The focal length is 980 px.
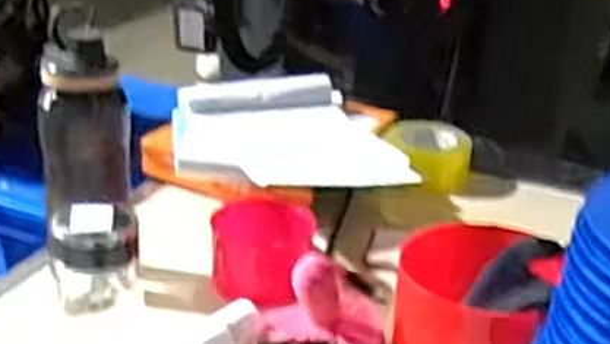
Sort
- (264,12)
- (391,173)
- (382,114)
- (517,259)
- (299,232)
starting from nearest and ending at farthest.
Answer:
(517,259) < (299,232) < (391,173) < (382,114) < (264,12)

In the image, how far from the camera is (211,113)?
1.231m

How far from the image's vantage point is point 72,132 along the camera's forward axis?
0.929 metres

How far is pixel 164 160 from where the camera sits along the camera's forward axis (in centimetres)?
116.0

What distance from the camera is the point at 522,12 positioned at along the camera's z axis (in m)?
1.942

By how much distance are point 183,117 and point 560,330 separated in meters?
0.712

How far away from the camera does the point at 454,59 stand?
1.984 metres

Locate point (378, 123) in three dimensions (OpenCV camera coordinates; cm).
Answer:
(9.5, -6.2, 126.8)

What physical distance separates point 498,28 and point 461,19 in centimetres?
7.6

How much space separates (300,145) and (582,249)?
60.4cm

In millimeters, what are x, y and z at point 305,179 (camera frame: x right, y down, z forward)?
(1, 8, 1097)

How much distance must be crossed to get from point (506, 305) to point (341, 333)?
5.93 inches

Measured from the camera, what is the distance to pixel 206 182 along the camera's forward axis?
115.2 centimetres

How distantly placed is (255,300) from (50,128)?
0.798 feet

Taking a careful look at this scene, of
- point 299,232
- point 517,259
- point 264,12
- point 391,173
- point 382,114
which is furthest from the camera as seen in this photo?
point 264,12

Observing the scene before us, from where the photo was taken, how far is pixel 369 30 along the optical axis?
1793mm

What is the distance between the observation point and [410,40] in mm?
1773

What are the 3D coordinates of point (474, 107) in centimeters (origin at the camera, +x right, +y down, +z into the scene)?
(35.4, -13.5, 203.1)

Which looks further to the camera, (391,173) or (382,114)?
(382,114)

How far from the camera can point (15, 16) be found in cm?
135.7

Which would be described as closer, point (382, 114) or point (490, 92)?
point (382, 114)

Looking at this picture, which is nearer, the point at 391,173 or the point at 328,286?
the point at 328,286

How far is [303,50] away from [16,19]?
26.01 inches
